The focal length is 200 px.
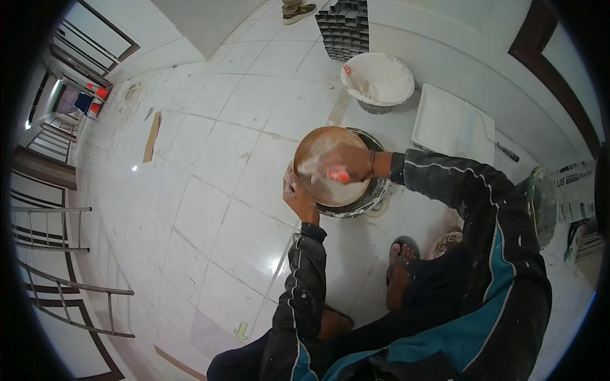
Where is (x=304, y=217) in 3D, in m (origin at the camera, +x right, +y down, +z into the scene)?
(-0.015, 0.060, 0.449)

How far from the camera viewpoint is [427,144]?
1.972 ft

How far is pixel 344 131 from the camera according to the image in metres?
0.517

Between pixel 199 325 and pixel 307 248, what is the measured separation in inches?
31.89

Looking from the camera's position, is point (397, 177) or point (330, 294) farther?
point (330, 294)

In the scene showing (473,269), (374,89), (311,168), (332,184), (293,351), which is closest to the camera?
(473,269)

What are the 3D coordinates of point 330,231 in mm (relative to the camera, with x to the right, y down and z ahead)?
(65, 138, 664)

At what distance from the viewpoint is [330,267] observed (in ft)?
2.117

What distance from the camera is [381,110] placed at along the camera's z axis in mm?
636

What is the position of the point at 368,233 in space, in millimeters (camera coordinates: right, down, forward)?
(192, 143, 640)

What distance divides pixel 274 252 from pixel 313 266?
1.088 ft

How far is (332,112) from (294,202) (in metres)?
0.452

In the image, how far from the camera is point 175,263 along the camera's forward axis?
75.4 cm

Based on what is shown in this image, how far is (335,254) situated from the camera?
0.652 m

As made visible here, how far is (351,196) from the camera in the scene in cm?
50.6

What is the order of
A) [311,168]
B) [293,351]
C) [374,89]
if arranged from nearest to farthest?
[293,351], [311,168], [374,89]

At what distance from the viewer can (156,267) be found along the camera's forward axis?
780 mm

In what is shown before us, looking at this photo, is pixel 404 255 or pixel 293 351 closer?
pixel 293 351

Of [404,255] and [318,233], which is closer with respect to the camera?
[318,233]

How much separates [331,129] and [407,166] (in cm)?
24.9

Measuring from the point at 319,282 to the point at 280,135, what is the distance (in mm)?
573

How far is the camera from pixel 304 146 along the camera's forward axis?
1.601 ft

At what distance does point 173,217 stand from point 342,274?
841mm
